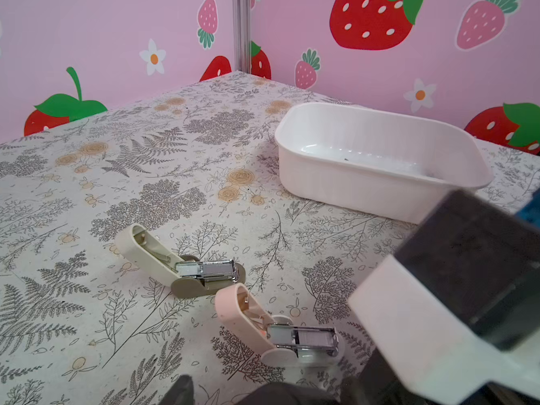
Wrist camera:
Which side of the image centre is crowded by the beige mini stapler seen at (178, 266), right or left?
left
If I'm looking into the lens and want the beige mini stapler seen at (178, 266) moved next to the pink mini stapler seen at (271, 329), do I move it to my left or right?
left
